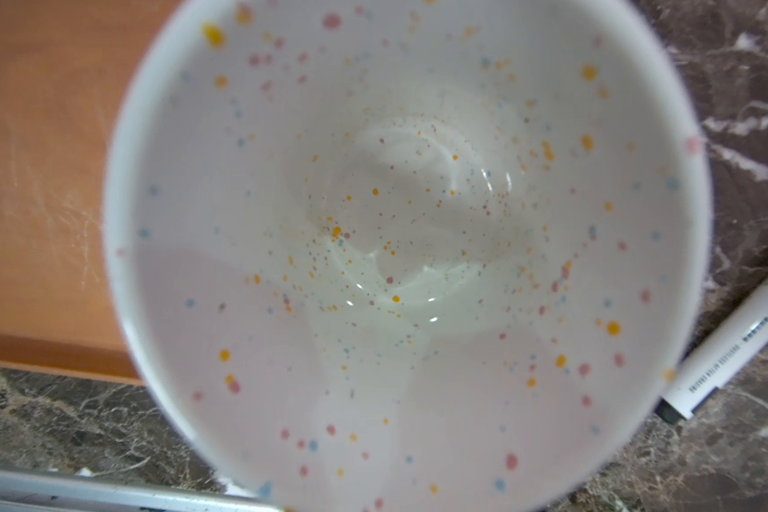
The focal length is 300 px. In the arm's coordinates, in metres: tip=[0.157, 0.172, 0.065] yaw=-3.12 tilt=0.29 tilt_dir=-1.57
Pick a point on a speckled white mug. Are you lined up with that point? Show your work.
Speckled white mug: pixel (409, 207)
Spot straight below the gripper: (409, 331)
Gap right in the image ≈ -0.001 m
Gap up in the image ≈ 0.059 m
Image right, in the arm's axes = (cos(yaw), sin(yaw)) = (cos(-3.12), sin(-3.12)) = (-1.000, -0.022)
Image up, in the arm's axes = (-sin(yaw), cos(yaw)) = (0.022, -1.000)
Move = gap right × image right + gap up × image up = -0.001 × (-1.000, -0.022) + 0.059 × (0.022, -1.000) = (0.002, -0.059) m
New position = tip + move = (0.157, 0.172) + (0.002, -0.059) = (0.159, 0.113) m
Length of the move = √(0.002² + (-0.059)²) = 0.059 m
Lined up (within 0.02 m)? 0.059 ≥ 0.02, so no
